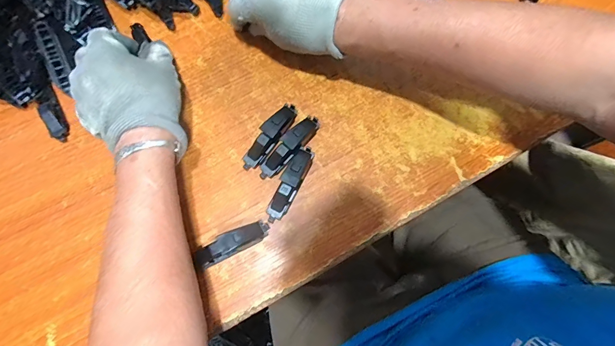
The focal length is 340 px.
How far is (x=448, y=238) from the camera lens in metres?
0.47

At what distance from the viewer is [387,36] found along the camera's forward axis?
28.9 centimetres

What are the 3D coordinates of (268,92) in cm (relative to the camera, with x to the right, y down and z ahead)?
(-4.2, -8.9, 37.0)

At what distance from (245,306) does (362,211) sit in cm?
14.3

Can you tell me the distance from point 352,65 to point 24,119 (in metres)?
0.36

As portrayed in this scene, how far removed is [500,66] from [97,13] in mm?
409

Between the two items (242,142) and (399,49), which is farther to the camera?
(242,142)

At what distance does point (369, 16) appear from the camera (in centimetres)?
29.3

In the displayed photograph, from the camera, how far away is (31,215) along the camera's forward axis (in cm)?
33.3

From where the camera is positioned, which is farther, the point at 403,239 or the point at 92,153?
the point at 403,239

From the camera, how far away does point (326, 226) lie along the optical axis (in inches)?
13.04

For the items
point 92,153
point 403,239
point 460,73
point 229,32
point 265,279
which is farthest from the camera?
point 403,239

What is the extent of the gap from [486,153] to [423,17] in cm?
16.0

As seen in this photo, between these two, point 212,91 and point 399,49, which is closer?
point 399,49

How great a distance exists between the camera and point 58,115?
35.0cm

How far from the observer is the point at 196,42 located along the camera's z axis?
0.39 meters

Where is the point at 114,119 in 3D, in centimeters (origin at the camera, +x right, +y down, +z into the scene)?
(-16.5, -4.6, 28.6)

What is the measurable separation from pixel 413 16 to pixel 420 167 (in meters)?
0.14

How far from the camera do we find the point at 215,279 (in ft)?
1.04

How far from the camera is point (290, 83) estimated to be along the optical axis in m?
0.37

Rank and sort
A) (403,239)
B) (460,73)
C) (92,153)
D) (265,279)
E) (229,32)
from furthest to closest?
(403,239)
(229,32)
(92,153)
(265,279)
(460,73)

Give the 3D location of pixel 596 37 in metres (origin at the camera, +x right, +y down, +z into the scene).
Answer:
(0.192, -0.090, 0.224)

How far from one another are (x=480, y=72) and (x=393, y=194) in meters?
0.13
